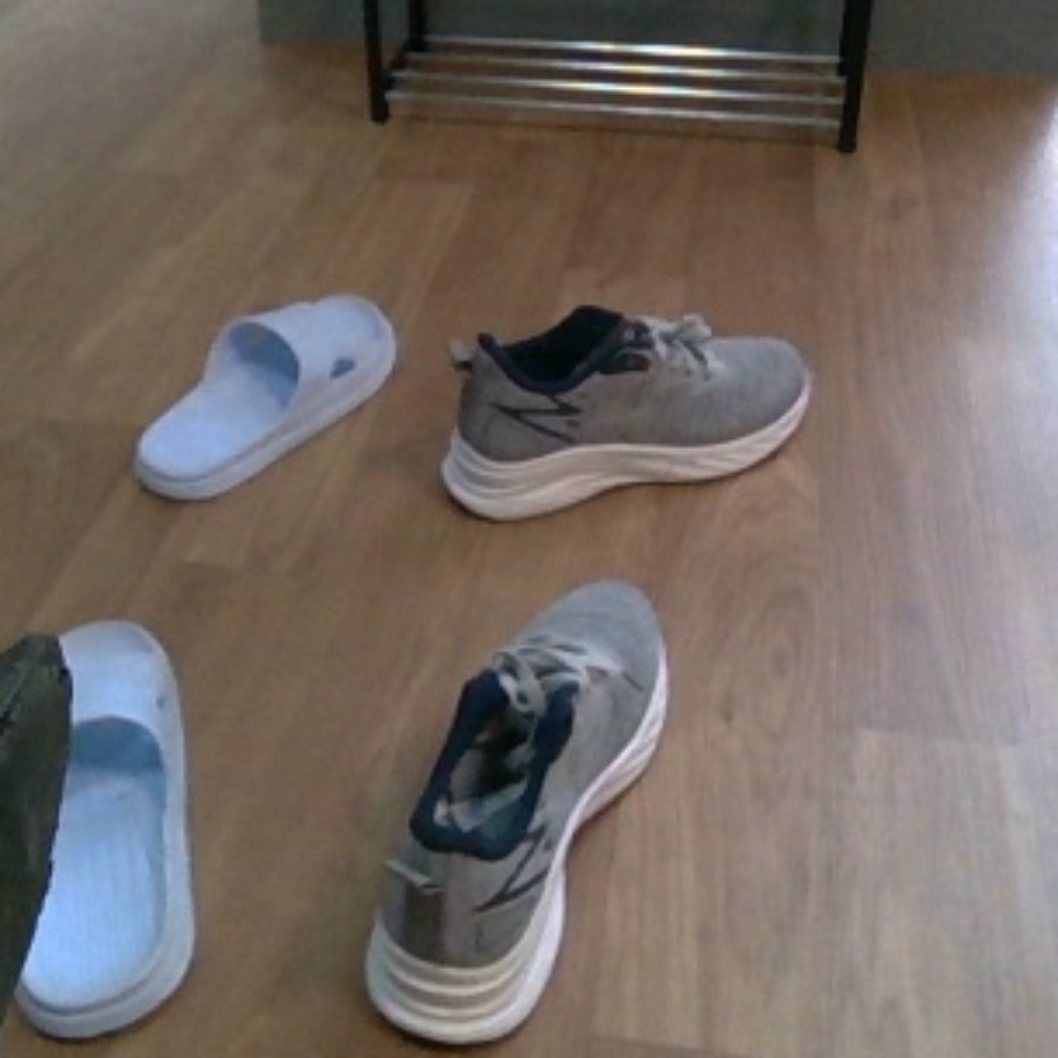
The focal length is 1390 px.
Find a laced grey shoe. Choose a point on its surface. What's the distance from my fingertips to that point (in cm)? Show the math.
Where the fingertips would meet: pixel (639, 687), depth ≈ 10.0 cm
Laced grey shoe: pixel (556, 726), depth ≈ 61.9 cm
Forward = object depth − fingertip depth = 61.9 − 10.0 = 51.9 cm
Right of the fingertips ≈ 0.3 cm
Down from the fingertips ≈ 13.4 cm
Distance = √(forward² + right² + down²) = √(51.9² + 0.3² + 13.4²) = 53.6 cm
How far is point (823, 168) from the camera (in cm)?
139.8
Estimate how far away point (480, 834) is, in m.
0.575
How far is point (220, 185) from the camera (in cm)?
135.6
